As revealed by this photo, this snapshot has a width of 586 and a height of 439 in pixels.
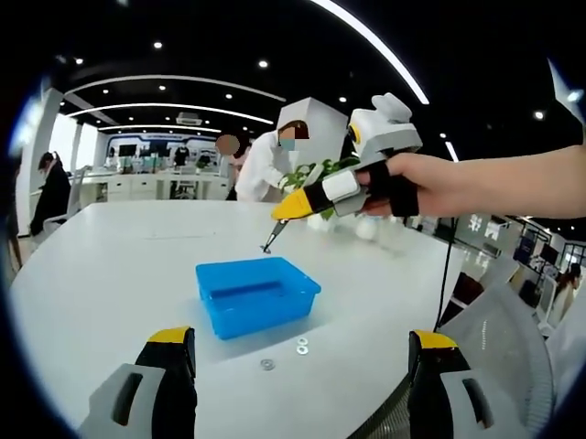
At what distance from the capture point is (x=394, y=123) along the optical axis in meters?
0.163

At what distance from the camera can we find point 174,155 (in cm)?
386.5

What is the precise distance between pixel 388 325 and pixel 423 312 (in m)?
0.126

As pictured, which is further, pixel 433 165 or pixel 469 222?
pixel 469 222

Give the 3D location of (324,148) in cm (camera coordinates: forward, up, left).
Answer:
(311.2, 157.2, -35.5)

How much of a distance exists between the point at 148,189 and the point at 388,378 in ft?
9.187

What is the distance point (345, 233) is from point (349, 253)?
26.3 cm

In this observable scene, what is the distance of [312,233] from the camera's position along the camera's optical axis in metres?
0.769

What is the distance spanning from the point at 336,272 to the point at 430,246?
0.938 meters

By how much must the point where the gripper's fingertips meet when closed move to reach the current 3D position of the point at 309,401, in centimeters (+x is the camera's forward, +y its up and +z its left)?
(3.7, -11.7, -0.2)

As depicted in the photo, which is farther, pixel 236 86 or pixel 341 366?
pixel 236 86

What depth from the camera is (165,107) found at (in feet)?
9.869

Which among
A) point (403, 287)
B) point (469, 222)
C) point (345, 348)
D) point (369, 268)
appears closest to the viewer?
point (345, 348)

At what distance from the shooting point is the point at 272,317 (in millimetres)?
251

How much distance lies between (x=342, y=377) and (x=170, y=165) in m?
5.474

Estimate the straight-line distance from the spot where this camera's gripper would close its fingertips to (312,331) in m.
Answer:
0.173

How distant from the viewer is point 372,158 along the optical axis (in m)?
0.166

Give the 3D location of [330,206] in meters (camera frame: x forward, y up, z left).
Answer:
(0.186, 0.031, -0.025)

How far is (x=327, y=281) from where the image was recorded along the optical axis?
427 mm

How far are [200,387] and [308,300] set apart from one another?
0.654ft

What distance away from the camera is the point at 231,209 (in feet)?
2.904

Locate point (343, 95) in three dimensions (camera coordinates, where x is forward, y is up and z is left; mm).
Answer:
(2537, 2391, -660)

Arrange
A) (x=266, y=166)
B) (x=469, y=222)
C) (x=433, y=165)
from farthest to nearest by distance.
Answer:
(x=469, y=222) → (x=266, y=166) → (x=433, y=165)

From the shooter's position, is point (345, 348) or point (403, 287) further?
point (403, 287)

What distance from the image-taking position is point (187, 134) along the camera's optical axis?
3.892m

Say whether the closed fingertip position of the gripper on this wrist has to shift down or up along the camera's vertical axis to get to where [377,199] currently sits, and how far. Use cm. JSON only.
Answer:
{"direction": "up", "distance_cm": 9.9}

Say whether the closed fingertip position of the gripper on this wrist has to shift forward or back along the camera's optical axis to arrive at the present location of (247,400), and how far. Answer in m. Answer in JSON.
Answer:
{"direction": "forward", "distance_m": 0.025}
